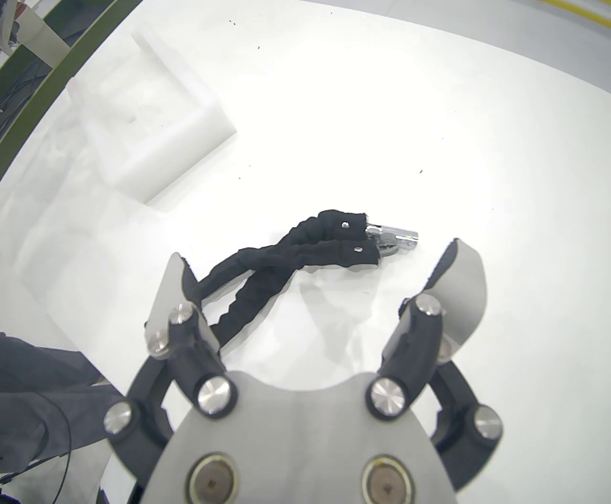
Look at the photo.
The distance between the lens and the spot at pixel (345,298) is 229 millimetres.
Of the spot at pixel (89,17) and the spot at pixel (247,260), nearest the camera position is the spot at pixel (247,260).
From the lens, the spot at pixel (95,313) is about 269 millimetres away.
